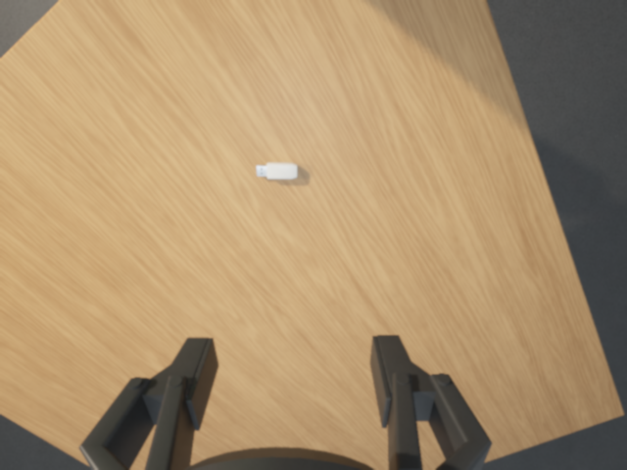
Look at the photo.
Is the plug located at (x=277, y=170) less than 30 centimeters from the camera?
A) Yes
B) No

B

The plug located at (x=277, y=170) to the spot at pixel (x=600, y=314), how far?
A) 95 centimeters
B) 199 centimeters
C) 46 centimeters

B

Tell me how far into the scene the spot at pixel (x=284, y=223) sits, measured from the camera.
A) 27 centimeters
B) 18 centimeters
C) 12 centimeters
D) 41 centimeters

D

Tell which is farther away: the spot at pixel (x=202, y=13) or the spot at pixel (x=568, y=145).
A) the spot at pixel (x=568, y=145)
B) the spot at pixel (x=202, y=13)

A

